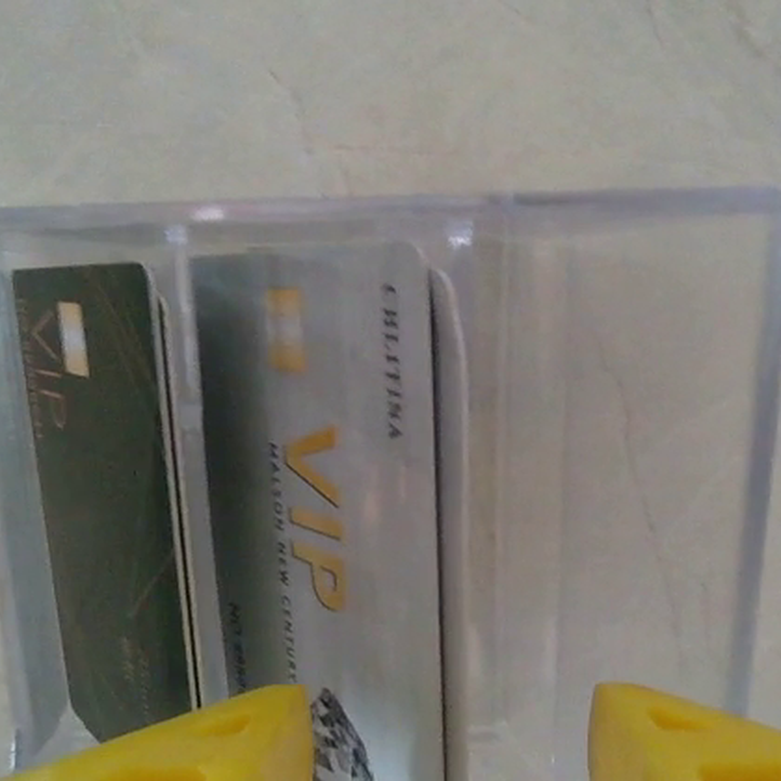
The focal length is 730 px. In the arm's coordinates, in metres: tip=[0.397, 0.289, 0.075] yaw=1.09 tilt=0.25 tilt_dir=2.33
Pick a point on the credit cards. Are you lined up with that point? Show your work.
Credit cards: at (344, 560)
Going straight down, the gripper lands at: (448, 721)
Offset right in the picture ~ -0.013 m
Offset up in the picture ~ 0.018 m
Picture right, in the arm's axes = (cos(yaw), sin(yaw)) = (cos(1.09), sin(1.09)) = (0.462, 0.887)
Picture up, in the arm's axes = (-sin(yaw), cos(yaw)) = (-0.887, 0.462)
Move = offset right * picture right + offset up * picture up = -0.013 * (0.462, 0.887) + 0.018 * (-0.887, 0.462) = (-0.022, -0.003) m
New position = tip + move = (0.397, 0.289) + (-0.022, -0.003) = (0.375, 0.286) m
Length of the move = sqrt((-0.022)**2 + (-0.003)**2) = 0.022 m
Lined up (within 0.02 m)? 0.022 >= 0.02, so no
